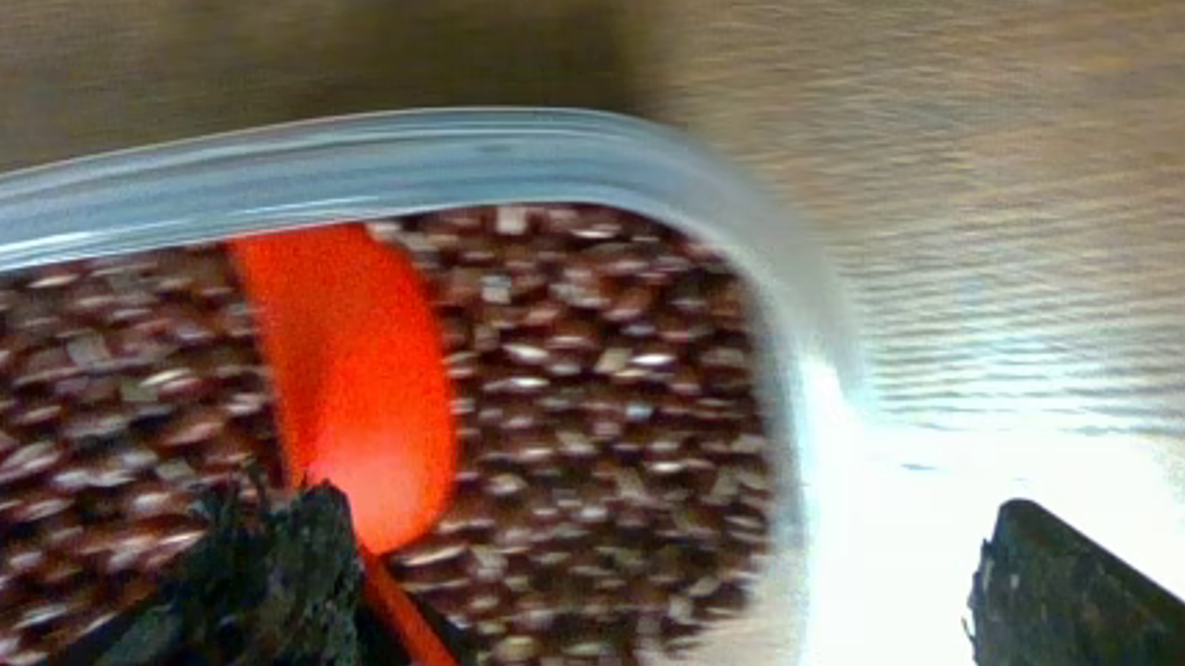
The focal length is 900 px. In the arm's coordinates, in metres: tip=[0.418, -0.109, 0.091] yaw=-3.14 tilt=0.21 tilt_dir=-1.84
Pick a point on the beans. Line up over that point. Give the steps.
Beans: at (606, 438)
Where the gripper would land: (661, 335)
Offset right in the image ~ -0.009 m
Offset up in the image ~ -0.018 m
Image right, in the arm's axes = (cos(yaw), sin(yaw)) = (cos(-3.14), sin(-3.14)) = (-1.000, -0.002)
Image up, in the arm's axes = (-sin(yaw), cos(yaw)) = (0.002, -1.000)
Move = offset right * image right + offset up * image up = -0.009 * (-1.000, -0.002) + (-0.018) * (0.002, -1.000) = (0.009, 0.018) m
New position = tip + move = (0.418, -0.109) + (0.009, 0.018) = (0.427, -0.091) m
Distance to move = sqrt(0.009**2 + 0.018**2) = 0.02012 m
Lined up before moving (within 0.02 m)? 0.02012 >= 0.02, so no
